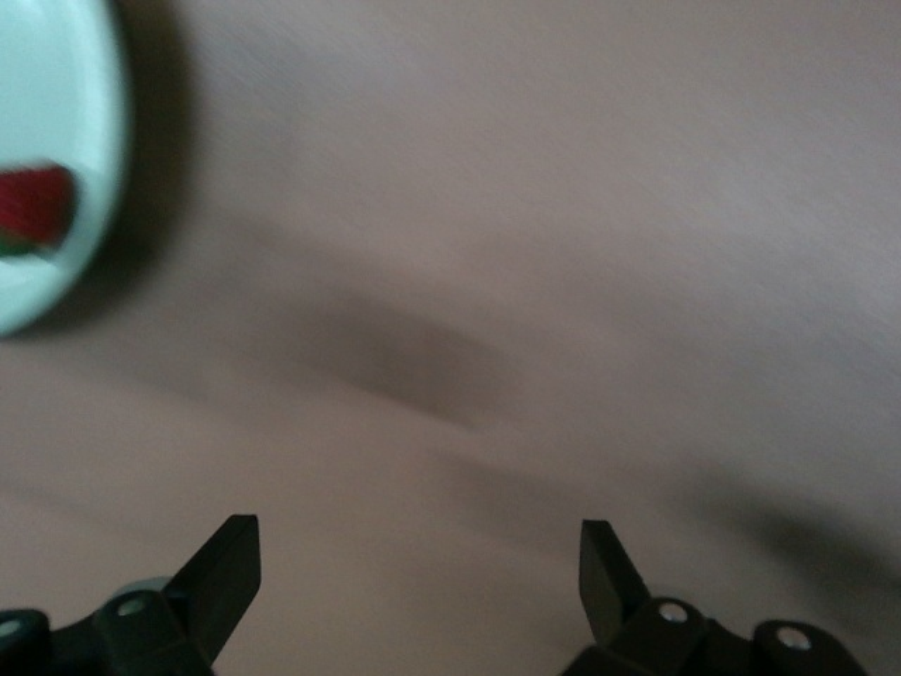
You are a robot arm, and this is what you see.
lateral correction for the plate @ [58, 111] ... left
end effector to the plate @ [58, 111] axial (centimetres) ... 4.3
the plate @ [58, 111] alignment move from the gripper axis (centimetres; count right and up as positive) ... (-13.3, 14.3)
